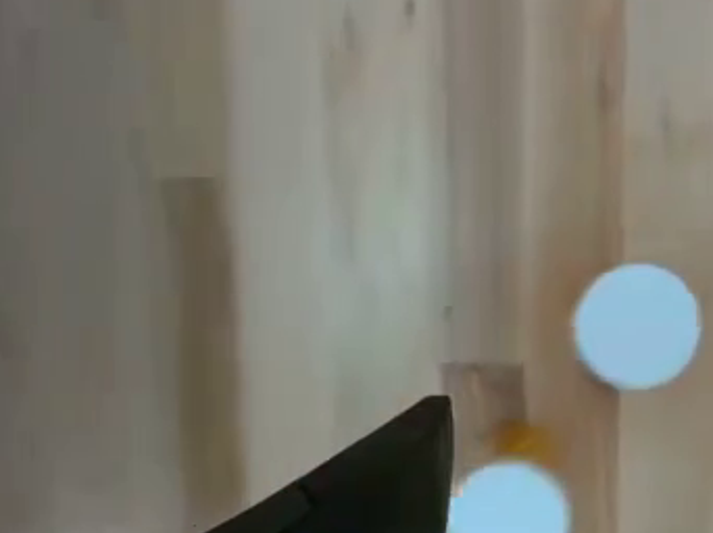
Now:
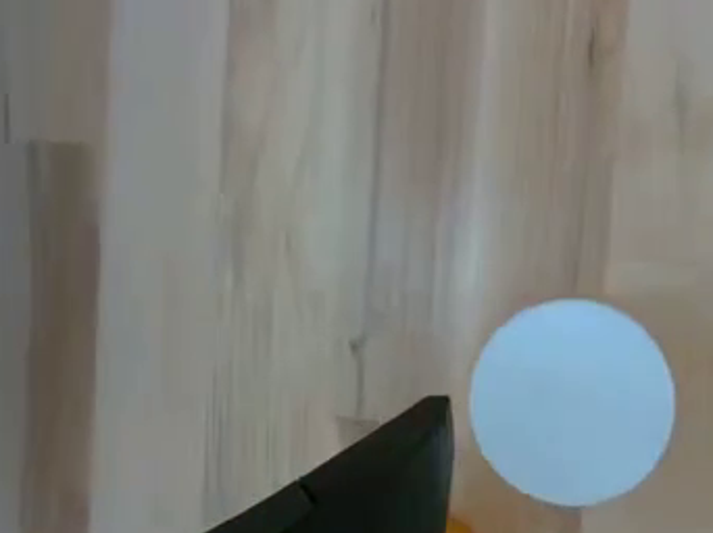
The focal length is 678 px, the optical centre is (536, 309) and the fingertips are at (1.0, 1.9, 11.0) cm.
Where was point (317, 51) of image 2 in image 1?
[399, 97]
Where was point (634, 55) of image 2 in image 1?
[632, 93]
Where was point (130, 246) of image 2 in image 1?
[260, 255]
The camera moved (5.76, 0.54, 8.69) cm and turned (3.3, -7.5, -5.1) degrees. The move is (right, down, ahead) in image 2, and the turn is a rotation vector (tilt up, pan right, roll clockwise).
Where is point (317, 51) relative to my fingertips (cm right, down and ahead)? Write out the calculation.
Same point in image 1: (399, 97)
Lens distortion: small
Without the rotation = (399, 97) rotated by (-3.3, 7.5, 5.1) degrees = (508, 135)
Shift in x = 508 - 317 = 191 px
Pixels from centre = 508 - 536 = -28 px
Depth = (focal length × move right - pixels from centre × move ahead) / shift = (678 × 5.76 - (-28) × 8.69) / 191 = (3905.28 - (-243.32)) / 191 = 4148.6 / 191 = 21.7 cm
Right of the camera = (x - centre x) × depth / focal length = (317 - 536) × 21.7 / 678 = -7.0 cm
Down from the camera = (y - centre y) × depth / focal length = (51 - 309) × 21.7 / 678 = -8.3 cm
From the fingertips = (right, down, depth) - fingertips = (-7.0, -8.3, 21.7) - (1.0, 1.9, 11.0) = (-8.0, -10.2, 10.7) cm
Between the fingers? no
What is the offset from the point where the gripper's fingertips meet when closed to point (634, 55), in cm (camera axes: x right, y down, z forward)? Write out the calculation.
Same point in image 1: (632, 93)
Lens distortion: small
Without the rotation = (632, 93) rotated by (-3.3, 7.5, 5.1) degrees = (740, 143)
Shift in x = 740 - 634 = 106 px
Pixels from centre = 740 - 536 = 204 px
Depth = (focal length × move right - pixels from centre × move ahead) / shift = (678 × 5.76 - 204 × 8.69) / 106 = (3905.28 - 1772.76) / 106 = 2132.52 / 106 = 20.1 cm
Right of the camera = (x - centre x) × depth / focal length = (634 - 536) × 20.1 / 678 = 2.9 cm
Down from the camera = (y - centre y) × depth / focal length = (55 - 309) × 20.1 / 678 = -7.5 cm
From the fingertips = (right, down, depth) - fingertips = (2.9, -7.5, 20.1) - (1.0, 1.9, 11.0) = (1.9, -9.4, 9.1) cm
Between the fingers? no
